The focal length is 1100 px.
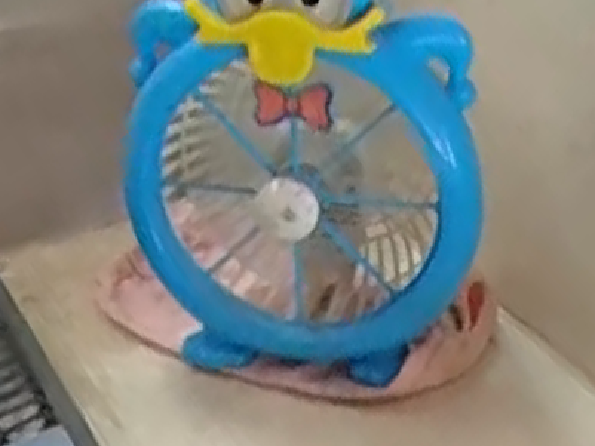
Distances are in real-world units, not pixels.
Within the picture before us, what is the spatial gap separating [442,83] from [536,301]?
0.629ft

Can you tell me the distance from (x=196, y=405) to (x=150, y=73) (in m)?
0.22

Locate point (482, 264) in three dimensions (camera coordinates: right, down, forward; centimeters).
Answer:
(13.2, 2.9, 77.7)

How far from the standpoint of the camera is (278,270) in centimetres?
82.0

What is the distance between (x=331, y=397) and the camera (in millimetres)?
734

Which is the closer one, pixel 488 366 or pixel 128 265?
pixel 488 366

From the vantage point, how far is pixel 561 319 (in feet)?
2.43

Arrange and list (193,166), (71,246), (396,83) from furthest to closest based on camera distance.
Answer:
(71,246)
(193,166)
(396,83)

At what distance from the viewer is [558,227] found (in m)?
0.74

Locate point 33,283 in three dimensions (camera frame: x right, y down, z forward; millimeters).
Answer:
(-213, 50, 903)

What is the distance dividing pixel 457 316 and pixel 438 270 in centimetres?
7.6

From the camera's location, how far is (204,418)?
72.4 centimetres

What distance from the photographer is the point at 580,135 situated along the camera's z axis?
71.1cm

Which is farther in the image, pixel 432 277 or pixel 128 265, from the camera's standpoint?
pixel 128 265

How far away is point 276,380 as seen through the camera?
2.451 ft

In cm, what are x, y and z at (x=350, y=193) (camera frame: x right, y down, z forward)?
(3.7, -2.0, 76.2)

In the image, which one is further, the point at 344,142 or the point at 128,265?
the point at 128,265

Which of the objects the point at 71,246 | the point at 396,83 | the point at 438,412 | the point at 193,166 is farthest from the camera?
the point at 71,246

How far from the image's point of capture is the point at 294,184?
2.176ft

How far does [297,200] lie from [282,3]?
119 mm

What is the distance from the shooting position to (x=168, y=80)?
0.67 meters

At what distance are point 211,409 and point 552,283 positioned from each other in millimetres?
248

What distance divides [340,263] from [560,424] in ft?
0.65
